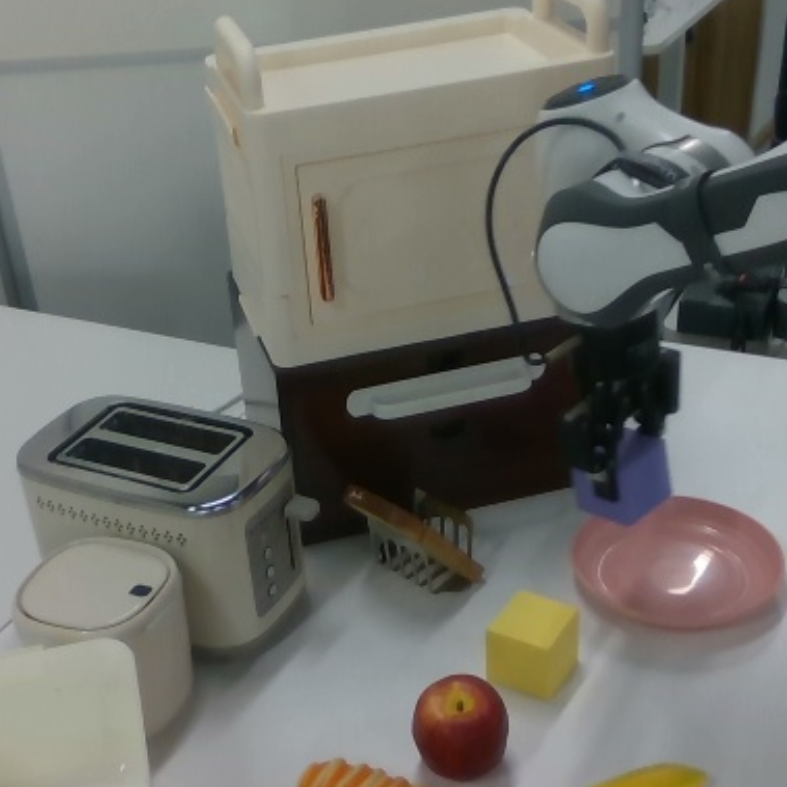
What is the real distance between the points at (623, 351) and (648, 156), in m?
0.19
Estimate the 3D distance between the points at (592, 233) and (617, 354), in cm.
20.3
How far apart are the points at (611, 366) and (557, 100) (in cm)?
21.9
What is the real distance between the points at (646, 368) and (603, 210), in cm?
23.4
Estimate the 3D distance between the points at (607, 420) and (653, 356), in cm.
6.9
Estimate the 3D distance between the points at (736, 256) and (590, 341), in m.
0.25
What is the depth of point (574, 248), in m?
0.85
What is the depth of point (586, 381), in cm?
105.0
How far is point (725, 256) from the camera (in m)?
0.78
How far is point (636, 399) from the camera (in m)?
1.08
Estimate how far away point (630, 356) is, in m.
1.02
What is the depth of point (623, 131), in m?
0.91
